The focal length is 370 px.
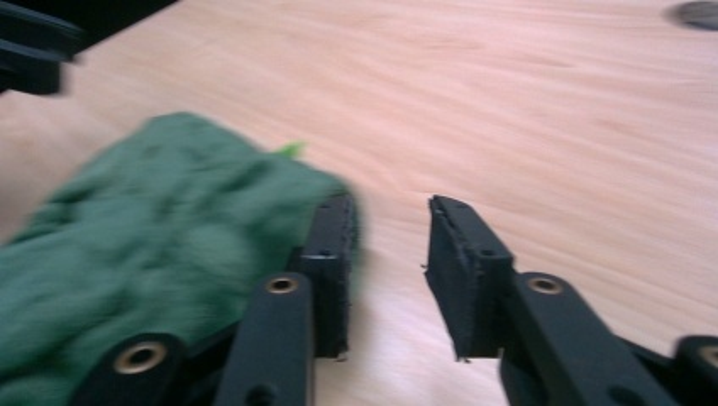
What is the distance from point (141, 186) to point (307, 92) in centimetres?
16.0

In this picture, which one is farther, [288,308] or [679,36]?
[679,36]

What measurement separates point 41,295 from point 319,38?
1.002 feet

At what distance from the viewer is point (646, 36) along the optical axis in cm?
27.5

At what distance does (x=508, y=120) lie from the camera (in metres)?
0.240

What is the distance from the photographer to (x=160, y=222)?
164 millimetres

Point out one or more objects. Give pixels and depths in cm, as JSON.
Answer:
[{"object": "cloth", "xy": [170, 229], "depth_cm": 16.1}]

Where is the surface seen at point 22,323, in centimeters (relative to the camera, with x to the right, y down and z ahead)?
(-12.1, 4.4, 13.2)

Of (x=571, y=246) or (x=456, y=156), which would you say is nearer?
(x=571, y=246)

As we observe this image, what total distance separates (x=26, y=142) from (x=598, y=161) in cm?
44.5

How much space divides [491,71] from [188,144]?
21.9 centimetres

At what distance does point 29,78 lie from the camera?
21.2 centimetres

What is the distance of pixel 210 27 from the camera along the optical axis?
0.417 metres

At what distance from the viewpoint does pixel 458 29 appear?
32.6 centimetres

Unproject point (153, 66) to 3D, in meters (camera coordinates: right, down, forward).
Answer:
(-0.212, -0.141, 0.379)

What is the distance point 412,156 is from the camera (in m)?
0.234

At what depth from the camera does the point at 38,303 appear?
0.137 m

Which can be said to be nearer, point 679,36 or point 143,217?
point 143,217
